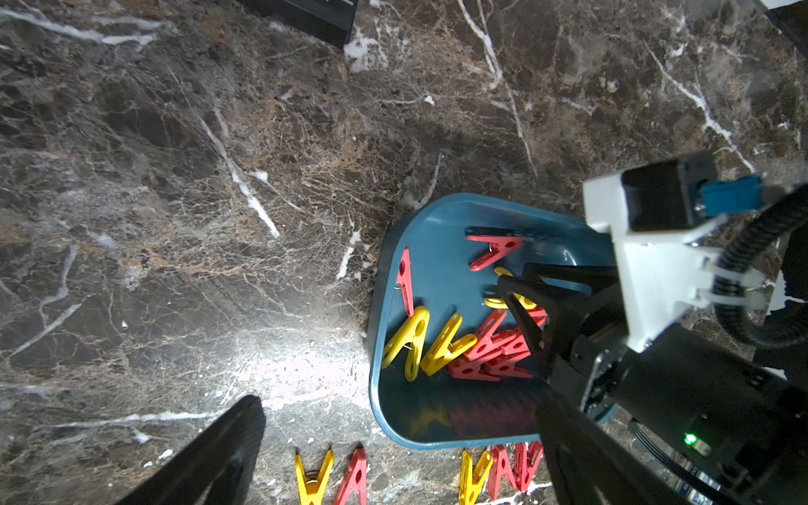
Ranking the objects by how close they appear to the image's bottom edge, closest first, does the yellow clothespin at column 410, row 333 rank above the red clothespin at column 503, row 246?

yes

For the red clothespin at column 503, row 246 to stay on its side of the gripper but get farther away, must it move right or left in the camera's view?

right

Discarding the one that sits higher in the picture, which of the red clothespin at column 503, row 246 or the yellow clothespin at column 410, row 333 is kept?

the yellow clothespin

